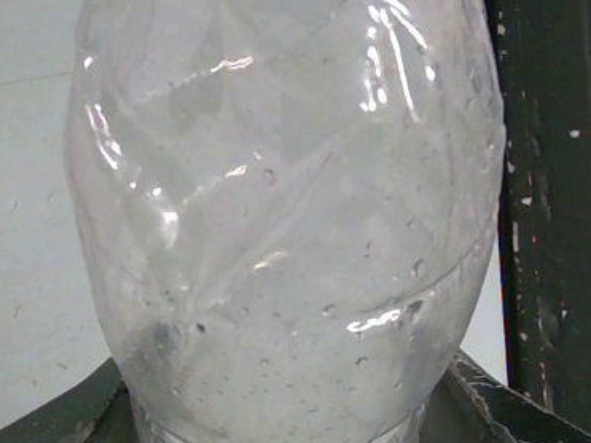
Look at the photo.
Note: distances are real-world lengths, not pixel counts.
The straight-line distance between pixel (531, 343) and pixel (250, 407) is 26.3 cm.
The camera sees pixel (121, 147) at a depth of 7.4 cm.
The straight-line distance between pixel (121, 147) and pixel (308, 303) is 2.6 cm.
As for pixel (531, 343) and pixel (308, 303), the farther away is pixel (531, 343).
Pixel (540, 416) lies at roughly 9.3 cm from the camera.
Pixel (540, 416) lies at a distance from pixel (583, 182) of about 25.0 cm.
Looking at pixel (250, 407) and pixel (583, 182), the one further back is pixel (583, 182).
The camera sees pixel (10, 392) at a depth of 34.7 cm.
